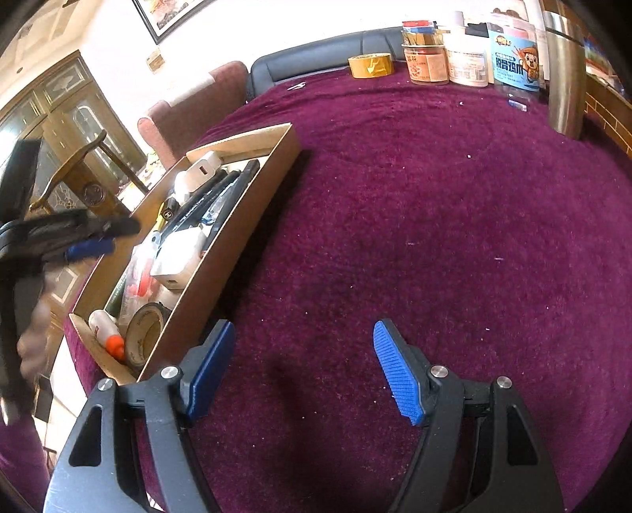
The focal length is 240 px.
Seen from the camera, the shallow cardboard tray @ x=253, y=205 lies at a depth of 19.6 centimeters.
Seen from the camera, the yellow tape roll @ x=371, y=65 lies at a depth of 39.5 centimeters.
Seen from the camera, the glue bottle @ x=105, y=330 lies at a depth of 16.4 centimeters.
